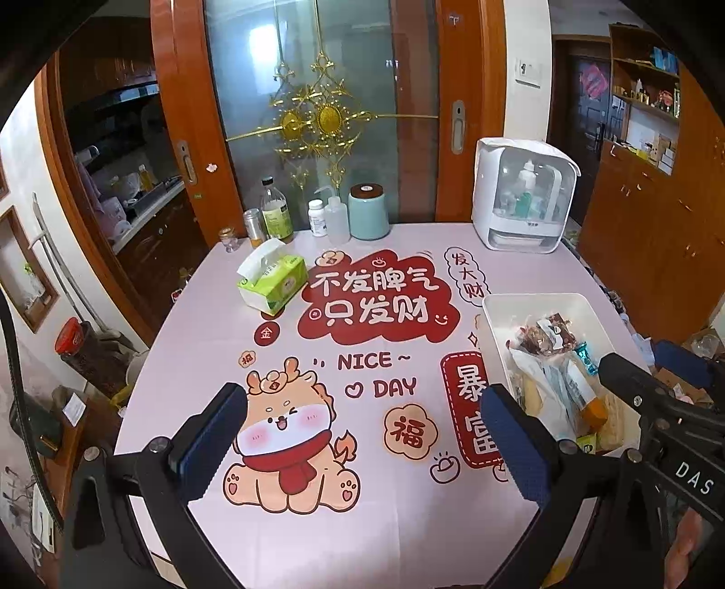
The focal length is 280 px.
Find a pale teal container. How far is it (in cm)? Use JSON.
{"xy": [366, 203], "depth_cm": 67.0}
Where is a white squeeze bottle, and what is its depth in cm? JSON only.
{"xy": [335, 211], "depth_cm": 68.6}
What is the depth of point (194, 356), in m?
0.501
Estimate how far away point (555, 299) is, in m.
0.441
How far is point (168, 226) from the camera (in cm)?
140.2
